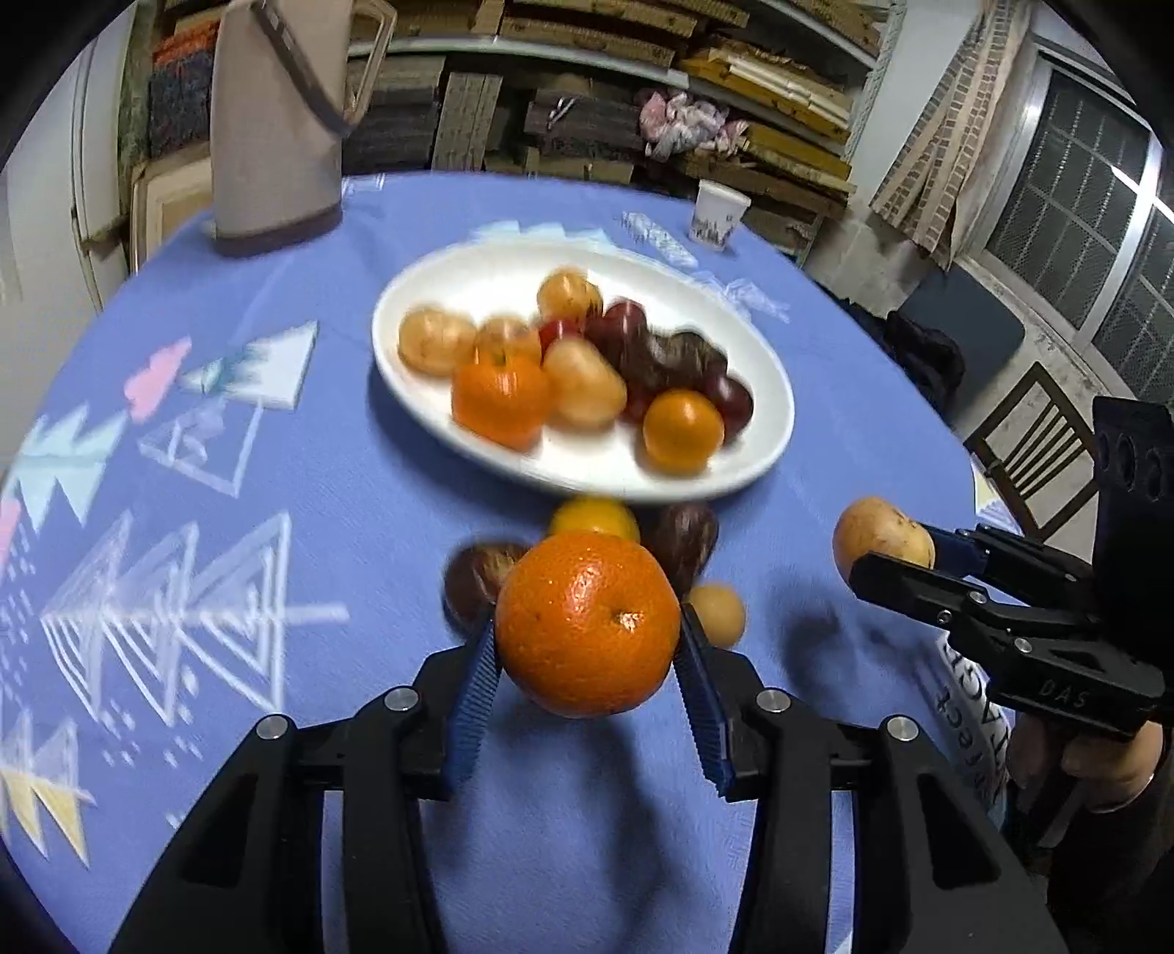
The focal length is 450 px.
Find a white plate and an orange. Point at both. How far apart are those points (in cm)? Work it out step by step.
White plate: at (478, 279), depth ≈ 29.1 cm
Orange: at (588, 610), depth ≈ 9.3 cm
Offset in the image plane ≈ 19.8 cm
Depth offset = 29.1 − 9.3 = 19.8 cm
Total distance = √(offset in the image plane² + depth offset²) = √(19.8² + 19.8²) = 28.0 cm
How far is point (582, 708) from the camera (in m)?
0.09
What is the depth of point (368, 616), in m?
0.15
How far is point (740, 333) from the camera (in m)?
0.30
